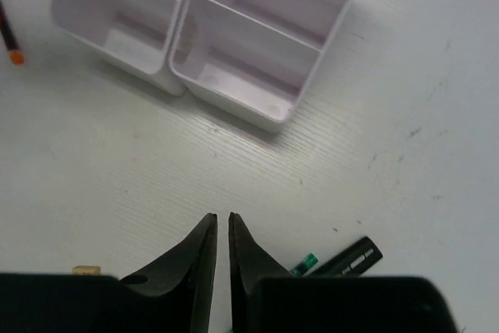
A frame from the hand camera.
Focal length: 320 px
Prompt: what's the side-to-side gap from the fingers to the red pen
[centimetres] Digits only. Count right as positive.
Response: -20.8

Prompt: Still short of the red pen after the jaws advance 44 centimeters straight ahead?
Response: No

